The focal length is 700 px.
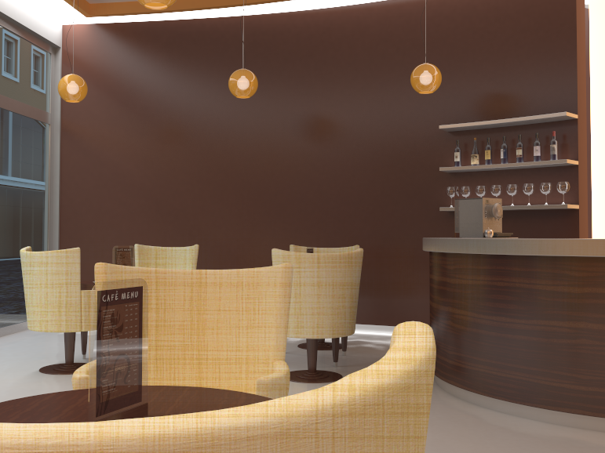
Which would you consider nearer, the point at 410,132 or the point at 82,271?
the point at 410,132

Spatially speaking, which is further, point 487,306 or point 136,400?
point 487,306

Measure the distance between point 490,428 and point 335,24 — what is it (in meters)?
5.41

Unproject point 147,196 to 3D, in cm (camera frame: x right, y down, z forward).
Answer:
(-193, -38, 859)

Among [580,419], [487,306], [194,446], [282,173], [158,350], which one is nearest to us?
[194,446]

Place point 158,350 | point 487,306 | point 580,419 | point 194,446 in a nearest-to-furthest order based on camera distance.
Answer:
point 194,446 < point 158,350 < point 580,419 < point 487,306

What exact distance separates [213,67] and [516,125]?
366 centimetres

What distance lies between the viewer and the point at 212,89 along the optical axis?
849 cm

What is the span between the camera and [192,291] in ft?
8.79

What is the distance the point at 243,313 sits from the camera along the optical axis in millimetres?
2624

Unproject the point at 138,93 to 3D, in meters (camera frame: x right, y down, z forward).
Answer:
(-2.06, -1.67, 8.63)

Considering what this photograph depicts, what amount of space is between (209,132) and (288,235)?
161 cm

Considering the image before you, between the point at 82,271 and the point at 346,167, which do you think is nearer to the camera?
the point at 346,167

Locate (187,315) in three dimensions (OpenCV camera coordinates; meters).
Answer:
(-0.44, 0.34, 2.67)

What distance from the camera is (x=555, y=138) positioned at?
6.76 m

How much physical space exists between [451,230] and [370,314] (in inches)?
52.3

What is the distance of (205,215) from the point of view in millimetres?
8486

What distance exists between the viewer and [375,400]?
0.61 meters

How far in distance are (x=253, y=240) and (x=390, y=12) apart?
3094 millimetres

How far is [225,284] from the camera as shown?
8.75ft

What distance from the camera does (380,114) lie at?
793 centimetres

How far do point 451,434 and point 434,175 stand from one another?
411cm

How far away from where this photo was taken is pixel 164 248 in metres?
7.54
